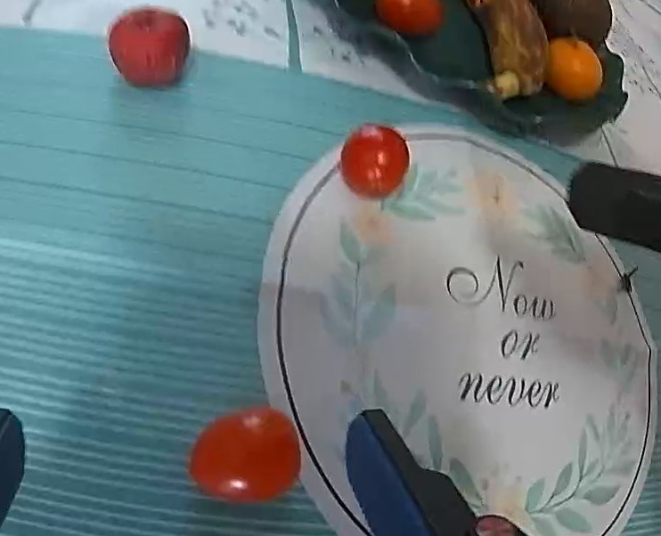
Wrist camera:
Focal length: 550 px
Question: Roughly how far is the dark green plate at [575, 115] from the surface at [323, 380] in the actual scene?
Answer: around 21.4 centimeters

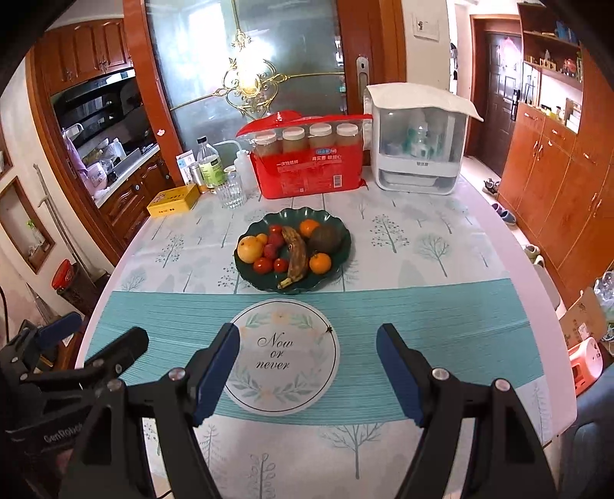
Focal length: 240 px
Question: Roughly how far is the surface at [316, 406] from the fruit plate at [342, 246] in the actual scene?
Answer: around 29.7 centimeters

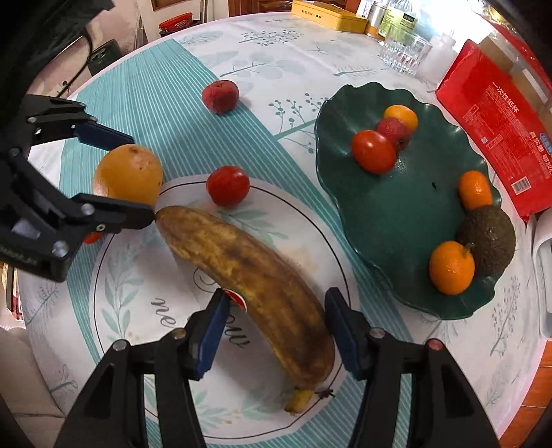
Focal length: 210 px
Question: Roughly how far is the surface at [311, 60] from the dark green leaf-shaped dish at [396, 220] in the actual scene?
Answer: around 24.2 centimeters

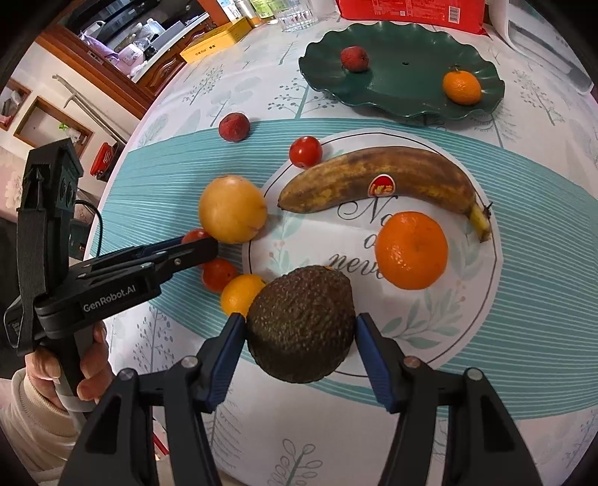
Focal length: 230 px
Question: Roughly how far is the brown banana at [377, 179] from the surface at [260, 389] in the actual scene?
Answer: around 17.4 centimeters

